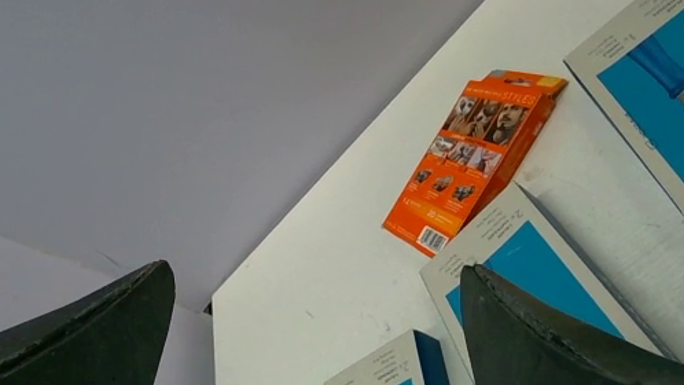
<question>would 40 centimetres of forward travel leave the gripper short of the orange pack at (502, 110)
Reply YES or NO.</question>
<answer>NO</answer>
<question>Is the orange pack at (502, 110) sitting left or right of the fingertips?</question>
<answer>Right</answer>
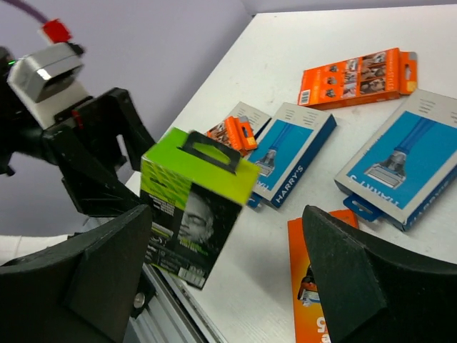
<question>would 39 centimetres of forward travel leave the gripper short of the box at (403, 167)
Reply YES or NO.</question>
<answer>NO</answer>
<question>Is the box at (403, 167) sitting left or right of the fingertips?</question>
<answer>Right</answer>
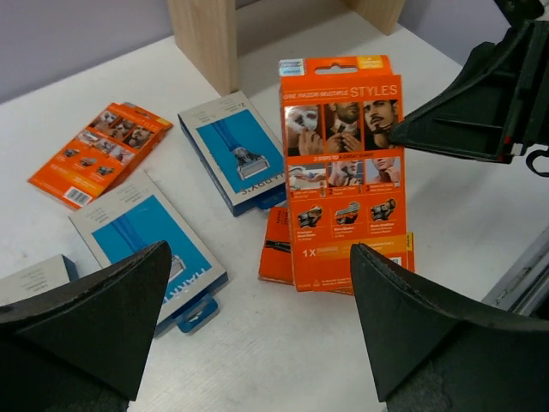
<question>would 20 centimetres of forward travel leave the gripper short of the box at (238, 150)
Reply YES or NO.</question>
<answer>YES</answer>
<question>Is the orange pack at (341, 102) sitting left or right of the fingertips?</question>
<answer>Right</answer>
